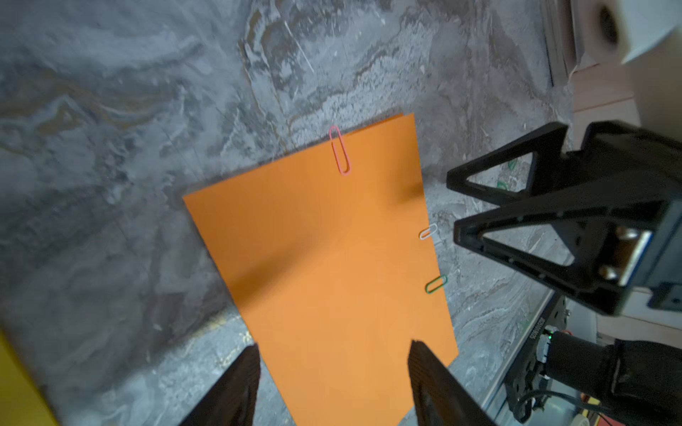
Operator: how much do we translate the arm in the plane perpendicular to the gripper's axis to target the red paperclip at pixel (340,149)
I need it in cm.
Robot: 0.3 cm to the right and 5.6 cm up in the end effector's frame.
Operator: would 20 cm of forward travel leave the gripper short of the white paperclip at pixel (428,231)
Reply YES or NO.
Robot: NO.
Operator: How far laterally do the gripper fingers have to travel to be aligned with the white paperclip at pixel (428,231)? I need it in cm.
Robot: I'd say 7.8 cm to the right.
Operator: I want to know the distance between the gripper fingertips and the green paperclip at pixel (436,284). I need it in cm.
Robot: approx 14.4 cm
Operator: Is the red paperclip at pixel (340,149) beyond where the jaws end up after a 4 cm advance along their pointing direction? Reply YES or NO.
Robot: YES.
